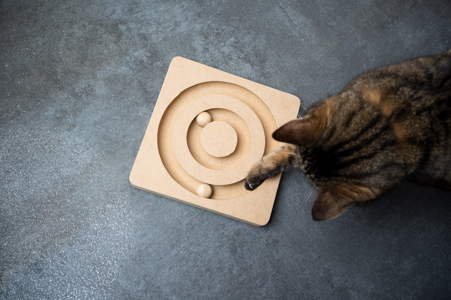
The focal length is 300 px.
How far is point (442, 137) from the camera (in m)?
0.365
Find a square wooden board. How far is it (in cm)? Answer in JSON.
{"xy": [193, 159], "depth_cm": 48.5}
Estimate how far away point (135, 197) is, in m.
0.503
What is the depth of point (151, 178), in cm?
47.9
